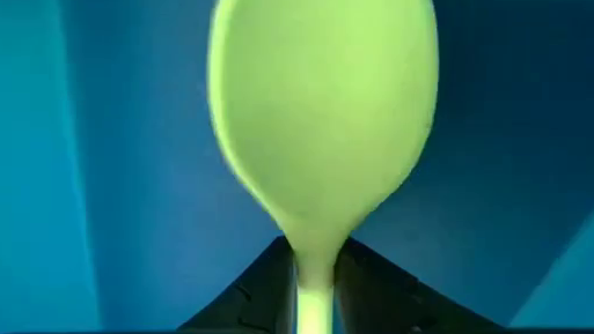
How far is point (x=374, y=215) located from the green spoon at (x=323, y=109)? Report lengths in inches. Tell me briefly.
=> 1.9 in
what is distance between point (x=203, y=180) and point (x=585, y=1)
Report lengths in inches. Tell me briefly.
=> Just about 4.5 in.
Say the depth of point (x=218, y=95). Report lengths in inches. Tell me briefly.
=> Around 3.5 in.
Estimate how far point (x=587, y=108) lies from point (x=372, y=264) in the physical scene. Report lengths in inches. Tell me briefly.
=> ~2.5 in
